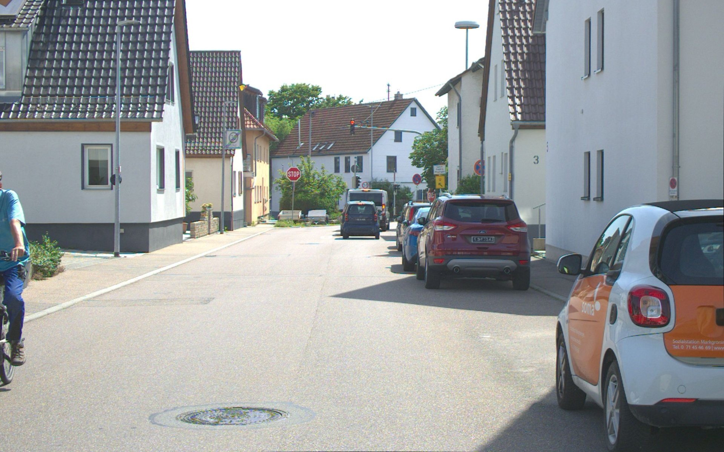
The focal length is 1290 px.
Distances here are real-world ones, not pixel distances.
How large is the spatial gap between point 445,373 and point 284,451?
3.78 meters

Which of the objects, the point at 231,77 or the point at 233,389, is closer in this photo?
the point at 233,389

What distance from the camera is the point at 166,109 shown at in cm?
3809

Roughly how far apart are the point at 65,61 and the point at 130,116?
587 cm

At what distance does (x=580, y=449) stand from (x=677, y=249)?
1.42 m

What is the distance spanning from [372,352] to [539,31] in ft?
90.5

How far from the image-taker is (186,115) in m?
43.5

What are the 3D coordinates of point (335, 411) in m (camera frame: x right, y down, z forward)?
(-0.17, 1.37, 9.36)

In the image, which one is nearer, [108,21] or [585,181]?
[585,181]

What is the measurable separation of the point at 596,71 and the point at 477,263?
7179 mm

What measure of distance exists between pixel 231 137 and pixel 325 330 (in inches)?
2064

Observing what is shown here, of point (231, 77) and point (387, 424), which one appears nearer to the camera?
point (387, 424)

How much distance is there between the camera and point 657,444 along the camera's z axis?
7323 millimetres

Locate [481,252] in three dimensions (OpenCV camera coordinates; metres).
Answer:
(2.07, 0.52, 21.99)

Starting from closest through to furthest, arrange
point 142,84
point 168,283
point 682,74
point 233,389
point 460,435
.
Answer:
point 460,435, point 233,389, point 682,74, point 168,283, point 142,84

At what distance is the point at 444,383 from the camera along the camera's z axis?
10777 mm

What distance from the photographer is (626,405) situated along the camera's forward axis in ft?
24.7

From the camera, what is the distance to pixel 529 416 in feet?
30.3

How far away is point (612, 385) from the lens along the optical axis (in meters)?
7.99

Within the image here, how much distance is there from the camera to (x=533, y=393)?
1028 centimetres

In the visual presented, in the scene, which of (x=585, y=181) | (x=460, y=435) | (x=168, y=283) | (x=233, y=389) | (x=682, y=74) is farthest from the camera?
(x=585, y=181)

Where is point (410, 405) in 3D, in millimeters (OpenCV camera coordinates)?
(380, 1359, 9580)

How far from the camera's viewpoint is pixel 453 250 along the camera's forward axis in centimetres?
2206
